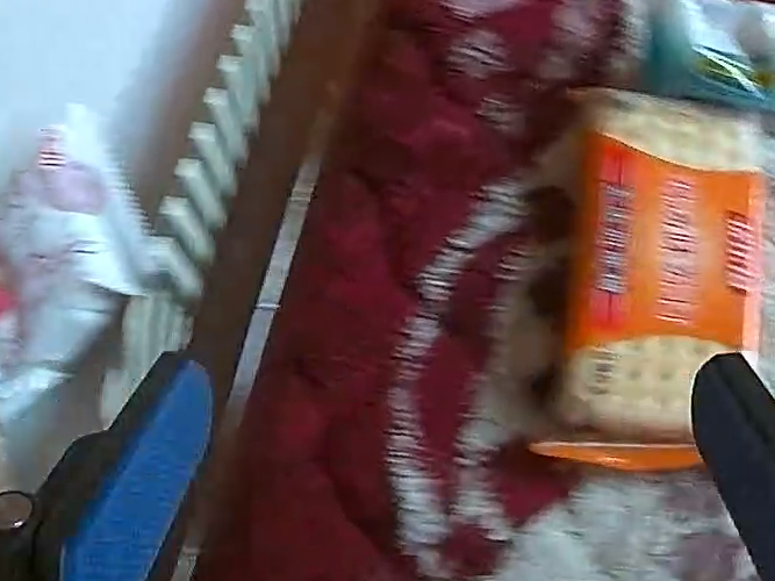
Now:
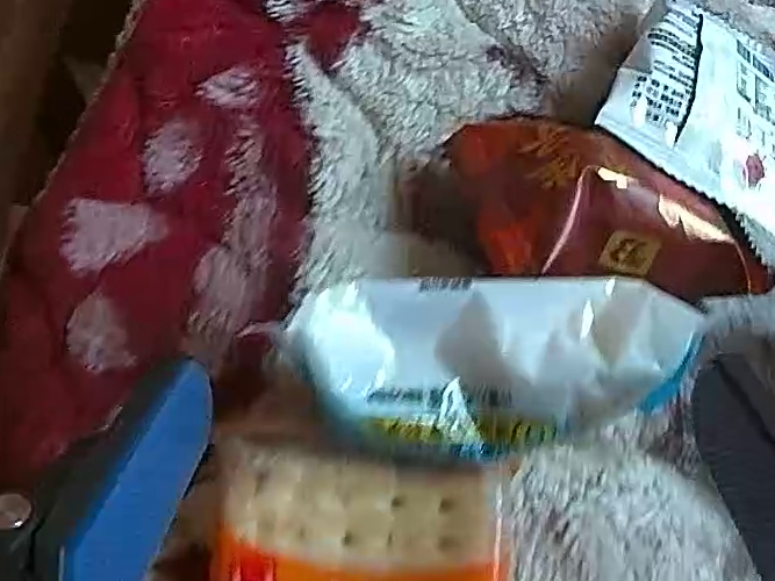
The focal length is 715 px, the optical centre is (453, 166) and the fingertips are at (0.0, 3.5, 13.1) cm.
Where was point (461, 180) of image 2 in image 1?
out of view
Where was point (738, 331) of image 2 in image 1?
out of view
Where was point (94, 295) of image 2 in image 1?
[476, 29]
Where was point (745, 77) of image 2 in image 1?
out of view
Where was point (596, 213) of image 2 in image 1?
out of view
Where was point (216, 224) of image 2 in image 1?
out of view
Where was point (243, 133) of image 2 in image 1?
out of view
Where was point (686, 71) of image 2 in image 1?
out of view
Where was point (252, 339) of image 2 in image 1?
[597, 53]
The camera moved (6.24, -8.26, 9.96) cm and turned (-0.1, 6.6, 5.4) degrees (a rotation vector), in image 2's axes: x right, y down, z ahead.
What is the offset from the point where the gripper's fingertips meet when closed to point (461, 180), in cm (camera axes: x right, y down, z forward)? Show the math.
In image 1: out of view, so can't triangulate
Estimated depth ~ 16.3 cm
Right of the camera = (x - centre x) * depth / focal length = (461 - 453) * 16.3 / 715 = 0.2 cm
Down from the camera = (y - centre y) * depth / focal length = (180 - 166) * 16.3 / 715 = 0.3 cm
Offset = (right, down, depth) - fingertips = (0.2, 0.3, 16.3) - (0.0, 3.5, 13.1) = (0.2, -3.2, 3.2) cm
Between the fingers? no
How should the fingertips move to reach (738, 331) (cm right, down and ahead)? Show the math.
In image 1: out of view, so can't triangulate
Estimated depth ~ 16.1 cm
Right of the camera ~ 6.9 cm
Down from the camera ~ 4.0 cm
Offset = (right, down, depth) - fingertips = (6.9, 4.0, 16.1) - (0.0, 3.5, 13.1) = (6.9, 0.5, 3.0) cm
Between the fingers? no
